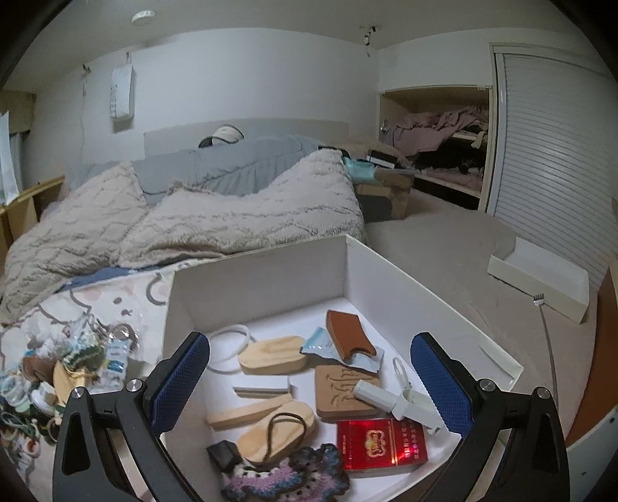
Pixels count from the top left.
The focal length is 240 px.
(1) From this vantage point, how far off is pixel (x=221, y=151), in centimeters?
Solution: about 82.2 cm
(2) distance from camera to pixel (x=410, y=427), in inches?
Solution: about 7.1 in
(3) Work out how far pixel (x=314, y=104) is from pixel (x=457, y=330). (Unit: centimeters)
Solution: about 135.0 cm
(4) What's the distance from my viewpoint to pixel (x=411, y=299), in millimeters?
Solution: about 256 mm
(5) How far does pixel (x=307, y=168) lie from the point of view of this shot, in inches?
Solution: about 24.6 in
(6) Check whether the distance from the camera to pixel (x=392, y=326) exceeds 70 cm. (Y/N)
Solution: N
